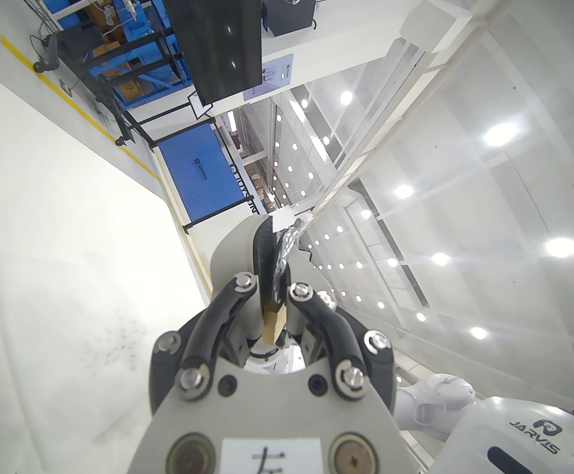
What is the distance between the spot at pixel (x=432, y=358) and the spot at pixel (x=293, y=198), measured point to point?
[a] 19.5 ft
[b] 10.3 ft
[a] 19.5 ft
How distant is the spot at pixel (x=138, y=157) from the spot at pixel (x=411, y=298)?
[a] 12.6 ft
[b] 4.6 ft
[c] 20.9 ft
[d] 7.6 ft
[c] 20.9 ft
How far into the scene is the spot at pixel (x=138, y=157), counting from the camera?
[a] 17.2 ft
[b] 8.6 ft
[b] 8.6 ft
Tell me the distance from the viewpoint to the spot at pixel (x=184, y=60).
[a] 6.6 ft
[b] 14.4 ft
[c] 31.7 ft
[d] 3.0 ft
[a] 6.6 ft
